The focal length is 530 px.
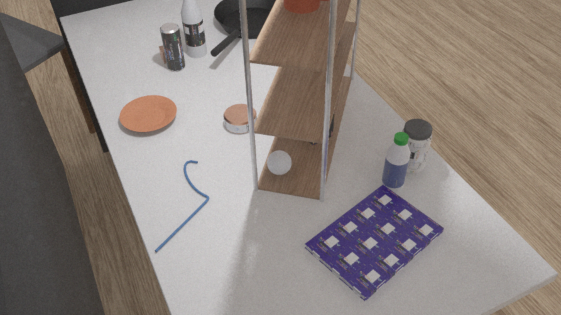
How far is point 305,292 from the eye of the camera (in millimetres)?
1028

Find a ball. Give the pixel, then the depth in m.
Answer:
(279, 162), 1.200 m

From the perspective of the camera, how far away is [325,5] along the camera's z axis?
43.31 inches

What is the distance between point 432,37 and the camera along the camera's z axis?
279.5 cm

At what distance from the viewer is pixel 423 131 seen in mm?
1170

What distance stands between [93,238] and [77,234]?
0.177 m

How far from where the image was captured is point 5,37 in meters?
1.671

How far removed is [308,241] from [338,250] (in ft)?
0.216

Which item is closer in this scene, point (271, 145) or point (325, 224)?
point (325, 224)

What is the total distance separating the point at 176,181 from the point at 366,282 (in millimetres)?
497

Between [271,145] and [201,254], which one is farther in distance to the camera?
[271,145]

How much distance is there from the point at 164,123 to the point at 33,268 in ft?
1.942

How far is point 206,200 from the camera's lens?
1188mm

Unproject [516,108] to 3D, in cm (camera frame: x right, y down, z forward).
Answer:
(105.6, -22.1, 238.0)

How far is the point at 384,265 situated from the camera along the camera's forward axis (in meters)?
1.052

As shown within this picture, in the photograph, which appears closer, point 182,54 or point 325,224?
point 325,224

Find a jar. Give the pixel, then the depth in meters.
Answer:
(418, 143), 1.172 meters

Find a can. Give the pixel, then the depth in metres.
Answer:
[173, 46], 1.485 metres

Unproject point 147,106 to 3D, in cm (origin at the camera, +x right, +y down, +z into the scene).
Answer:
(-35.7, -13.8, 142.8)

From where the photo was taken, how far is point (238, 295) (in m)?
1.025

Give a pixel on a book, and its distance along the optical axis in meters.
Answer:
(373, 241), 1.093 meters
